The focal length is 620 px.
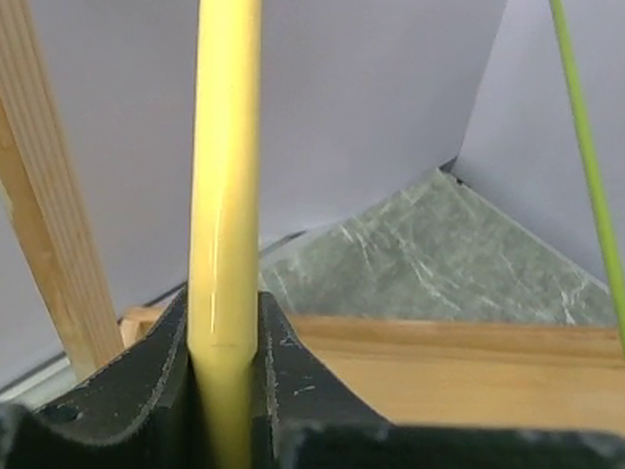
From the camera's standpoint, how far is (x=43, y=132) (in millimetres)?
260

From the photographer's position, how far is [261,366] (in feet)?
0.315

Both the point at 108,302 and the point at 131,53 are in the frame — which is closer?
the point at 108,302

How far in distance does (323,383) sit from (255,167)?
3.8cm

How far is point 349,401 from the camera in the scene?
0.275 feet

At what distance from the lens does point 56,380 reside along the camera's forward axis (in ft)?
1.892

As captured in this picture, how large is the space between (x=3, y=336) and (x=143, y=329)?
0.403 ft

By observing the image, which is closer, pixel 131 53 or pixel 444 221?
pixel 131 53

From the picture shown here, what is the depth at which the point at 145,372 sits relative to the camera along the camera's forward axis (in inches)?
3.56

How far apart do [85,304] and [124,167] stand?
189mm

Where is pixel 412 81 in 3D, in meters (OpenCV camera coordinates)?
(0.104, -0.161, 0.664)

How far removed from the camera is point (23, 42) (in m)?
0.233

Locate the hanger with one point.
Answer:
[229, 83]

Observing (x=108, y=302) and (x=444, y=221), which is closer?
(x=108, y=302)

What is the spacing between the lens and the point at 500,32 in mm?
693

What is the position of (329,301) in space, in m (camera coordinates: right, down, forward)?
(0.017, 0.069, 0.650)

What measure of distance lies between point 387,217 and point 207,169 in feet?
2.102

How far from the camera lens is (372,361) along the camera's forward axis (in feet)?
1.963
